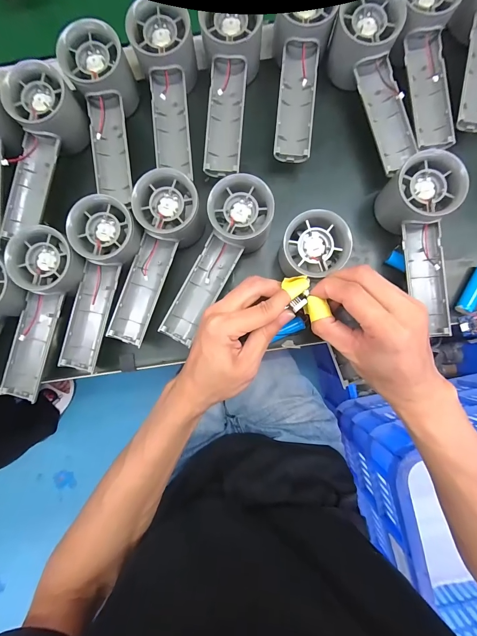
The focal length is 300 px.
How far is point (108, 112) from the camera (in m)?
0.272
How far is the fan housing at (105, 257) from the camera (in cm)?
27.1
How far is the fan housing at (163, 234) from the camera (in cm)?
27.1
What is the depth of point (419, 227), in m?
0.250
